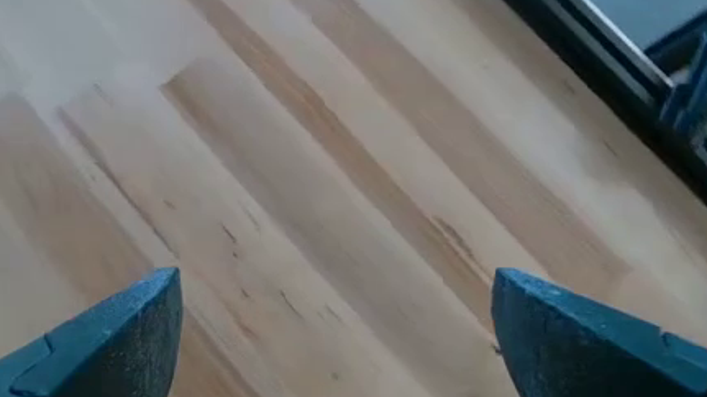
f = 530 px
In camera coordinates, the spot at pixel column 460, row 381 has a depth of 261 mm.
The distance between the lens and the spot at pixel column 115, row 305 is 83 mm.
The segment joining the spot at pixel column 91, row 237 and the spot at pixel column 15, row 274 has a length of 37 mm.
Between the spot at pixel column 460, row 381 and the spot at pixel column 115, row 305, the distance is 211 mm.
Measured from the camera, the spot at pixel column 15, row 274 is 226 mm away.
